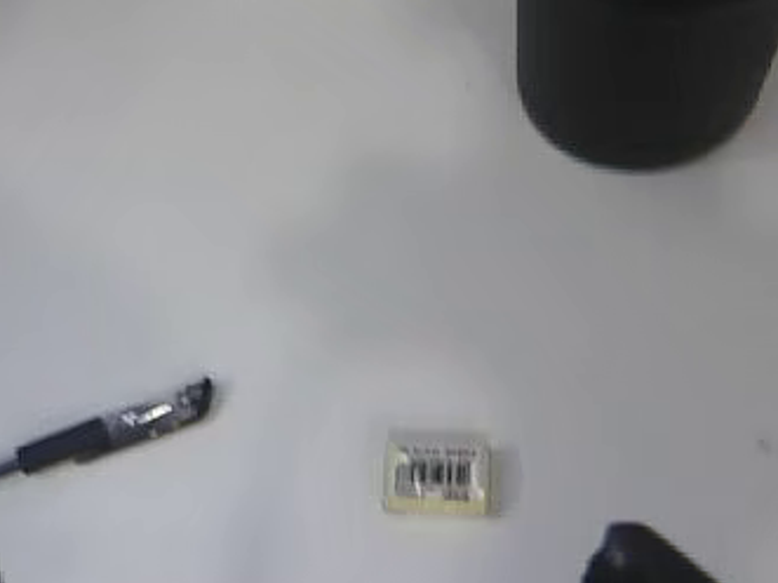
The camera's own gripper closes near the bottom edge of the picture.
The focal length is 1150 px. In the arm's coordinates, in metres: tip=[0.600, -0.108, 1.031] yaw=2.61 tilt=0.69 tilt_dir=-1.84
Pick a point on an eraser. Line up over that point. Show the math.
Eraser: at (436, 473)
Going straight down, the gripper lands at: (442, 579)
Offset right in the picture ≈ 0.000 m
Offset up in the picture ≈ 0.031 m
Picture right, in the arm's axes = (cos(yaw), sin(yaw)) = (cos(2.61), sin(2.61)) = (-0.862, 0.507)
Picture up, in the arm's axes = (-sin(yaw), cos(yaw)) = (-0.507, -0.862)
Move = offset right × picture right + offset up × picture up = 0.000 × (-0.862, 0.507) + 0.031 × (-0.507, -0.862) = (-0.016, -0.027) m
Target = tip + move = (0.600, -0.108) + (-0.016, -0.027) = (0.584, -0.135) m
Distance to move = √((-0.016)² + (-0.027)²) = 0.031 m
Lined up already (within 0.02 m)? 0.031 ≥ 0.02, so no
